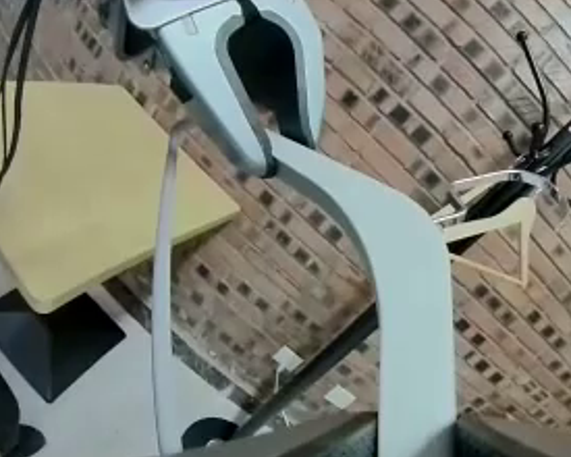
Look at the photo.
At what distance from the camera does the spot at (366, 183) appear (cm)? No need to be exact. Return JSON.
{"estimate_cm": 14}

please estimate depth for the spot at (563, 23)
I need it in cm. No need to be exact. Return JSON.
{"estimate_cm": 49}

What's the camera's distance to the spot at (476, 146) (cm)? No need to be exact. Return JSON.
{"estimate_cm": 66}

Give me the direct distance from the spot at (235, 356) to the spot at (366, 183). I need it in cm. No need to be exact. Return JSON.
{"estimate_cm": 118}

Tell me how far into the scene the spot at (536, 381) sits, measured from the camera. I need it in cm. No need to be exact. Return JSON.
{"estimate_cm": 72}

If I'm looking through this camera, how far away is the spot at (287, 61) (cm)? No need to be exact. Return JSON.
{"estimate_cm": 20}

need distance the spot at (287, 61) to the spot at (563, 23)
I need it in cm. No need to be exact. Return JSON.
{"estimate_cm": 79}

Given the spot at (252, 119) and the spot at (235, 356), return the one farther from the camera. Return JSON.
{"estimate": "spot at (235, 356)"}

